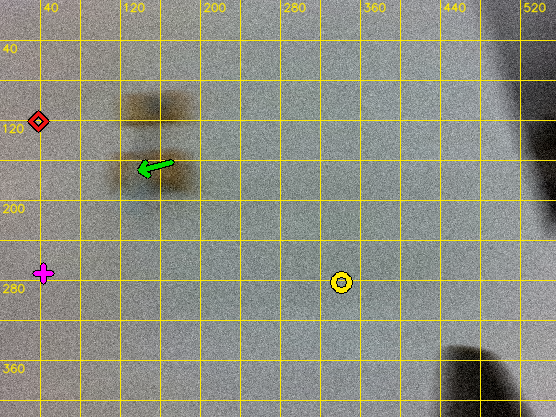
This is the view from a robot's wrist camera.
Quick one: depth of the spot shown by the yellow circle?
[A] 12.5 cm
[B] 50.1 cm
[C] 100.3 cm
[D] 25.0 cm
B
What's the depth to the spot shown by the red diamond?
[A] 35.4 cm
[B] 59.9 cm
B
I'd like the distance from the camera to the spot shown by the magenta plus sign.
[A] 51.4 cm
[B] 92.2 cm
A
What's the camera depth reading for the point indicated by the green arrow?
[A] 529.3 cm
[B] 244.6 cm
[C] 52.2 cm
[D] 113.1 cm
C
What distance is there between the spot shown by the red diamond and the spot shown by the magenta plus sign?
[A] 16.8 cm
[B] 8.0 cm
A
